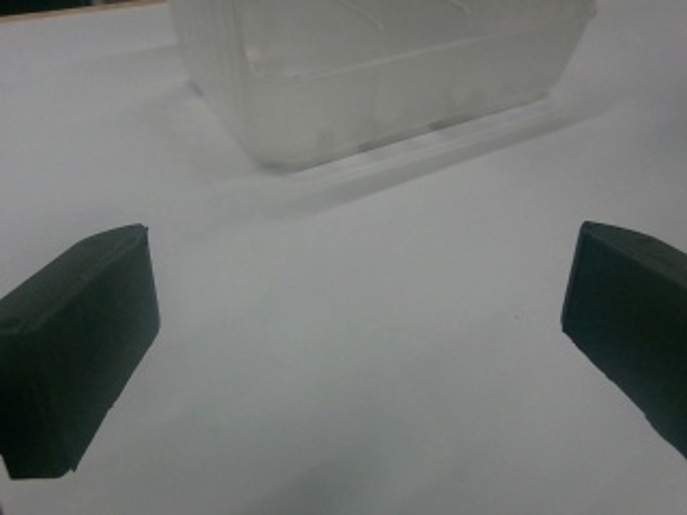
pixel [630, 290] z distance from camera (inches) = 3.0
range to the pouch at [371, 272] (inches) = not in the image
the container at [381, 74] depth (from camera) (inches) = 8.6
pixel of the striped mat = not in this picture
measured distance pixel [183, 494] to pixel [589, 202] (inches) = 8.7
